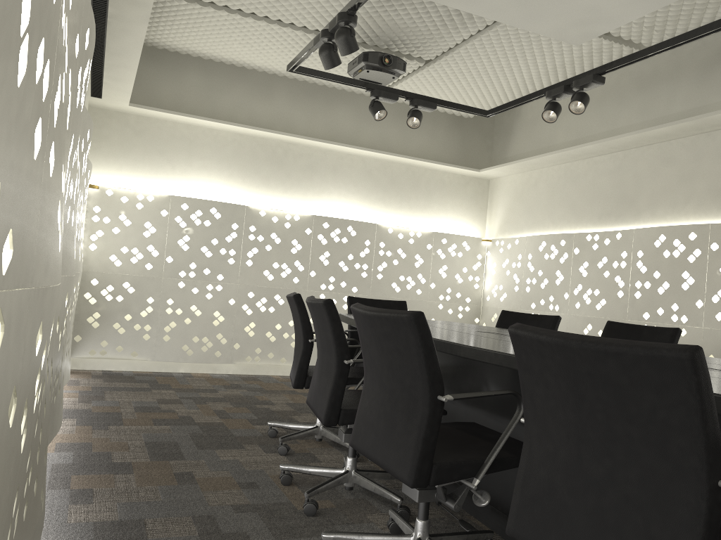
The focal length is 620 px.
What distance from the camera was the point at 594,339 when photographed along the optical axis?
43.3 inches

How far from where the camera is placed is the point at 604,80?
336cm

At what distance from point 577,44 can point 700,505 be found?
2752mm

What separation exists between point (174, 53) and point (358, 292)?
2.51 m

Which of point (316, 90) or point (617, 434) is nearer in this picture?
point (617, 434)

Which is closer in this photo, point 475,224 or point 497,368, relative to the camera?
point 497,368

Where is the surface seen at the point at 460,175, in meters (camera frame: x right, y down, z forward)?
(0.98, -0.93, 6.12)

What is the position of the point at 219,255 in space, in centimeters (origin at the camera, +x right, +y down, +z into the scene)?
(-114, -12, 506)

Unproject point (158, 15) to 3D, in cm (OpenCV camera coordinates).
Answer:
(-134, -169, 414)

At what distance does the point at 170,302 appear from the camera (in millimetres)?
5034

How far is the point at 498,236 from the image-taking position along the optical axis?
6035 millimetres

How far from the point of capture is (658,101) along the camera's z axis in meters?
4.44

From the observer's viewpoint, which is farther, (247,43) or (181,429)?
(247,43)

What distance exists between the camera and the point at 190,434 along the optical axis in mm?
3117

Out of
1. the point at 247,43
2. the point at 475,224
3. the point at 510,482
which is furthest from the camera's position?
the point at 475,224

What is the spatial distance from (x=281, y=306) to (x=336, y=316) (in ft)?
10.2

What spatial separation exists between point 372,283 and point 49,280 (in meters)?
4.68

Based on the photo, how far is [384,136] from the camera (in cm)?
579

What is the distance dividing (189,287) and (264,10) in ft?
7.20

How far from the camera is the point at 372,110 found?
3920 mm

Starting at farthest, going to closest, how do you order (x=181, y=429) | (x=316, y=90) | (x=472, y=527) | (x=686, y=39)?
(x=316, y=90) → (x=181, y=429) → (x=686, y=39) → (x=472, y=527)

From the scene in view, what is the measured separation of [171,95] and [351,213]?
71.2 inches

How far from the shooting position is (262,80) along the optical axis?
5.33 m
